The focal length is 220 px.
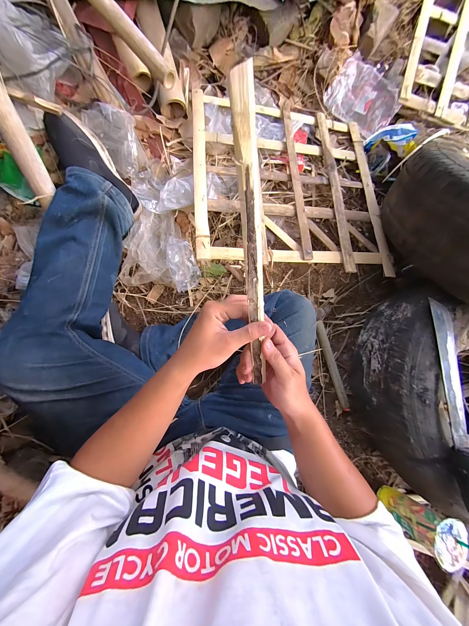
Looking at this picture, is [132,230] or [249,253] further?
[132,230]

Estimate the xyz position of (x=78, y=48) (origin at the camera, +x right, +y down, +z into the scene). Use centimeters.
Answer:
(-34.7, -58.8, 48.3)

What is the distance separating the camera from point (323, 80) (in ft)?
2.240

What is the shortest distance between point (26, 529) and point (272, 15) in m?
1.199

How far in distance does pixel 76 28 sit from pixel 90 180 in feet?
1.084

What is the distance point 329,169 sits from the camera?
63.0 centimetres

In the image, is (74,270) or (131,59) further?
(131,59)

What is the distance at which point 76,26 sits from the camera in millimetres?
470

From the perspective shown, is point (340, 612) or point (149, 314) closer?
point (340, 612)

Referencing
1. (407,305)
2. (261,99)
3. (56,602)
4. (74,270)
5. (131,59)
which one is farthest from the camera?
(261,99)

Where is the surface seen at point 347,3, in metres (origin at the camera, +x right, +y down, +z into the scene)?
(0.335, -0.914, 0.642)

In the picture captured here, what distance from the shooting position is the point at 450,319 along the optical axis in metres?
0.452

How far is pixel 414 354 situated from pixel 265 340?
38.0 centimetres

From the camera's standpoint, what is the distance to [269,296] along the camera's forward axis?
507 millimetres

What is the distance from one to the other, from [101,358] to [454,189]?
0.735 meters

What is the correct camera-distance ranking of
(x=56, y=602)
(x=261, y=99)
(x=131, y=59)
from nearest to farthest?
(x=56, y=602)
(x=131, y=59)
(x=261, y=99)

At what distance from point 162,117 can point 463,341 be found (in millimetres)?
967

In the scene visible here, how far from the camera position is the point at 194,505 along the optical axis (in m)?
0.234

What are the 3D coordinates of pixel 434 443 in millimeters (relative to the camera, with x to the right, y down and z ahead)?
(400, 261, 435)

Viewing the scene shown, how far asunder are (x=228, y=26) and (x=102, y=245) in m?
0.810

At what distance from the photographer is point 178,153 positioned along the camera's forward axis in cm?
62.5

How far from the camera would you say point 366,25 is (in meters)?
0.659

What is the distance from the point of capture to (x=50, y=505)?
226 millimetres
